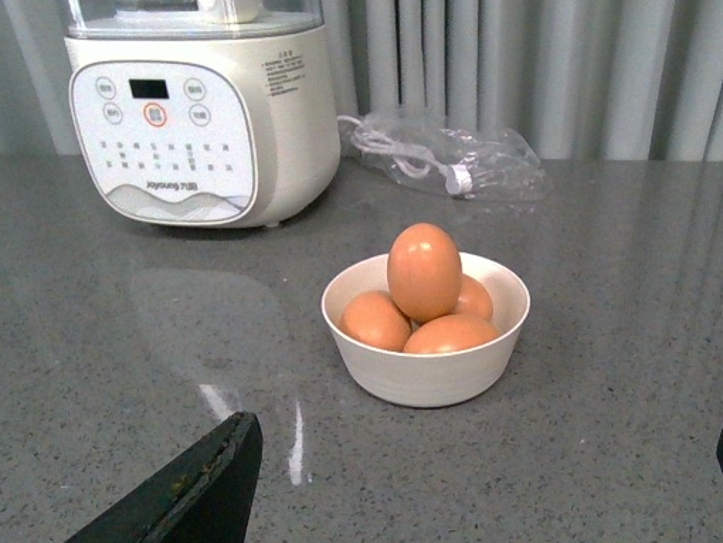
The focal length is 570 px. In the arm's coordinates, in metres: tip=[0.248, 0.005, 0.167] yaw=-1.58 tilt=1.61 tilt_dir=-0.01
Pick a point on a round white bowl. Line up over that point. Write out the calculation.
Round white bowl: at (426, 372)
Going straight down, the gripper lands: below the picture
Offset right in the picture ≈ -0.016 m
Offset up in the picture ≈ 0.156 m
Picture right, in the arm's axes = (cos(yaw), sin(yaw)) = (cos(-1.58), sin(-1.58)) = (-0.009, -1.000)
Picture up, in the arm's axes = (-sin(yaw), cos(yaw)) = (1.000, -0.009)
Move = offset right × picture right + offset up × picture up = -0.016 × (-0.009, -1.000) + 0.156 × (1.000, -0.009) = (0.156, 0.015) m
Goal = tip + move = (0.248, 0.005) + (0.156, 0.015) = (0.404, 0.020) m
Distance to move = √(0.156² + 0.015²) = 0.157 m
Lined up to begin with (within 0.02 m)? 0.157 ≥ 0.02, so no
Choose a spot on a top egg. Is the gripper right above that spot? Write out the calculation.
Top egg: at (426, 271)
Going straight down, the gripper lands: below the picture
Offset right in the picture ≈ -0.016 m
Offset up in the picture ≈ 0.196 m
Picture right, in the arm's axes = (cos(yaw), sin(yaw)) = (cos(-1.58), sin(-1.58)) = (-0.009, -1.000)
Picture up, in the arm's axes = (-sin(yaw), cos(yaw)) = (1.000, -0.009)
Move = offset right × picture right + offset up × picture up = -0.016 × (-0.009, -1.000) + 0.196 × (1.000, -0.009) = (0.196, 0.014) m
Goal = tip + move = (0.248, 0.005) + (0.196, 0.014) = (0.444, 0.019) m
Distance to move = √(0.196² + 0.014²) = 0.196 m
Lined up (within 0.02 m)? 0.196 ≥ 0.02, so no
